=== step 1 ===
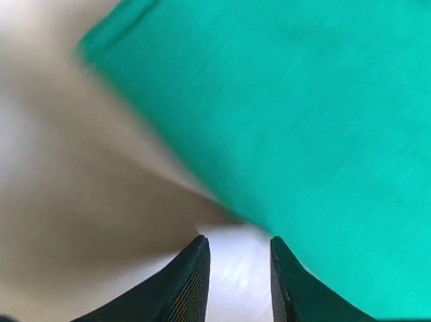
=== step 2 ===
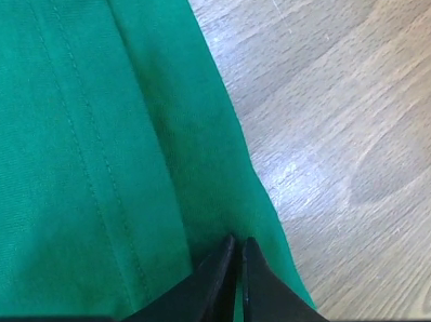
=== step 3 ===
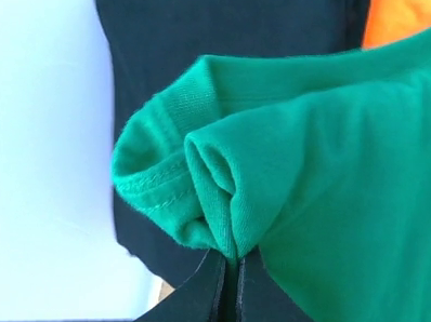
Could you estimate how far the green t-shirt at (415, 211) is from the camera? 17 centimeters
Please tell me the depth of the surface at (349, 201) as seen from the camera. 15 centimeters
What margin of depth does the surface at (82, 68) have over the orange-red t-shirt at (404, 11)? 18 centimeters
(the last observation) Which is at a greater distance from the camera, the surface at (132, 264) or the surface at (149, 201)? The surface at (132, 264)
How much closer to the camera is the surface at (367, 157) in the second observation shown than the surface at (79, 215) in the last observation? 26 centimeters
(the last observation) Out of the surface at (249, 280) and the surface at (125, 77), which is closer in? The surface at (249, 280)
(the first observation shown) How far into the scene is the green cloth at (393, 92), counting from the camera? 16 centimeters
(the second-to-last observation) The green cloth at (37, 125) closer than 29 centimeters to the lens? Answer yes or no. Yes
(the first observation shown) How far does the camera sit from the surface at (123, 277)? 15 centimeters
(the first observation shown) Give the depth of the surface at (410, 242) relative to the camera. 19 centimeters
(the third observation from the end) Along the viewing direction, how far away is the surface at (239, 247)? 16 centimeters
